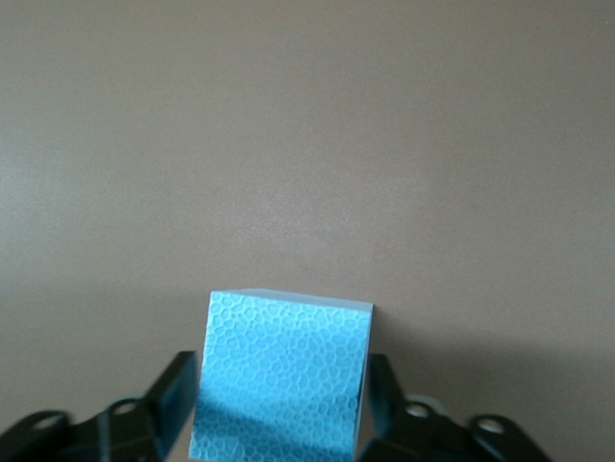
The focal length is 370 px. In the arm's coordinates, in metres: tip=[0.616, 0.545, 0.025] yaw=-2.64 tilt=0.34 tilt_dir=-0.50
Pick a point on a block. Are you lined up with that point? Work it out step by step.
Block: pixel (283, 375)
Going straight down, the gripper lands at: (285, 368)
Error right in the picture ≈ 0.007 m
Error up in the picture ≈ 0.003 m
Picture right, in the arm's axes = (cos(yaw), sin(yaw)) = (cos(-2.64), sin(-2.64)) = (-0.877, -0.481)
Picture up, in the arm's axes = (-sin(yaw), cos(yaw)) = (0.481, -0.877)
Move = error right · picture right + error up · picture up = 0.007 · (-0.877, -0.481) + 0.003 · (0.481, -0.877) = (-0.005, -0.006) m
New position = tip + move = (0.616, 0.545) + (-0.005, -0.006) = (0.611, 0.539) m
Distance to move = √((-0.005)² + (-0.006)²) = 0.008 m
Lined up (within 0.02 m)? 0.008 < 0.02, so yes
